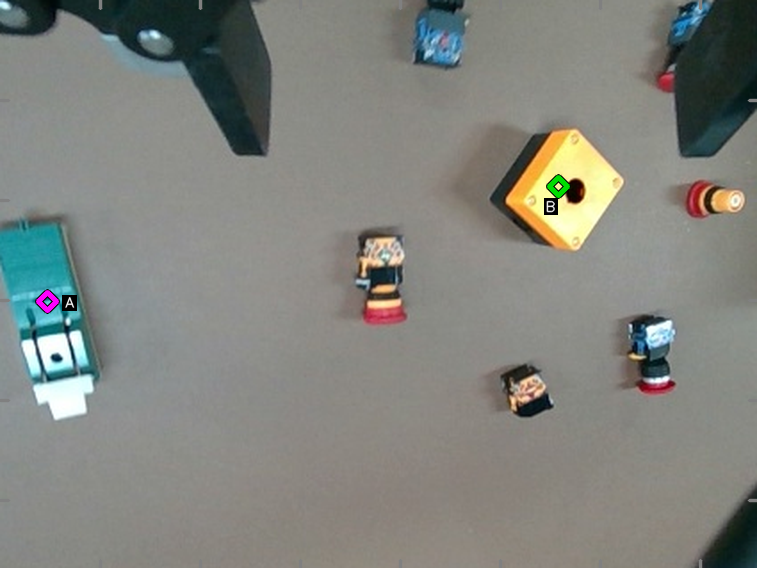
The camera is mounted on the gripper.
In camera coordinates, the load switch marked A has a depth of 19 in.
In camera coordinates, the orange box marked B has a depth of 23 in.
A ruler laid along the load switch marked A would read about 6 in.
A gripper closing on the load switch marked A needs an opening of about 2 in.
